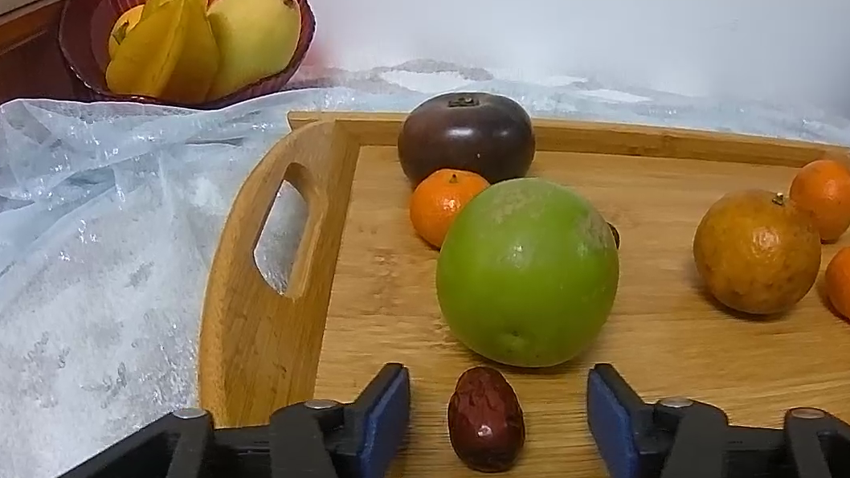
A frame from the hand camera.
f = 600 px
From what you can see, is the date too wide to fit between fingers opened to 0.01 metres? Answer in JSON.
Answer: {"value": true}
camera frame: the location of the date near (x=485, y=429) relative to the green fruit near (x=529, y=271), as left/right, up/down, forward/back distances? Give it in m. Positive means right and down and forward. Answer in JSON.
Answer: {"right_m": -0.012, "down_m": 0.041, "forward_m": -0.018}
